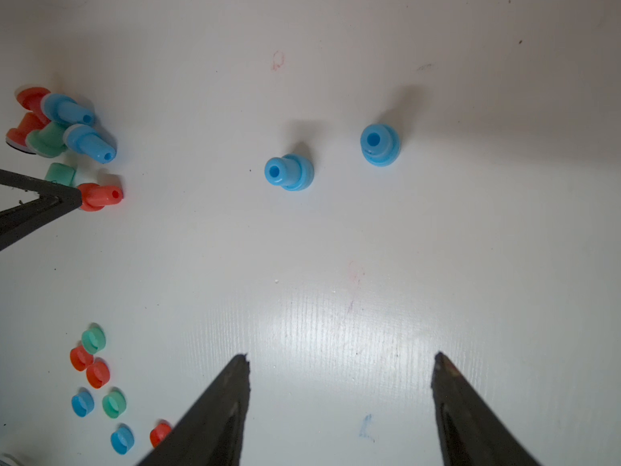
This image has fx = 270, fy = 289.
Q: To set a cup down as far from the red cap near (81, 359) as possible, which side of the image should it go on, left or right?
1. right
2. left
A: 1
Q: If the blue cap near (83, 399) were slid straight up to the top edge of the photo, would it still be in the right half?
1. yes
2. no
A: 2
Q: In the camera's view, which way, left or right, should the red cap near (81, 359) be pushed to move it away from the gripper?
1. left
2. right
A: 1
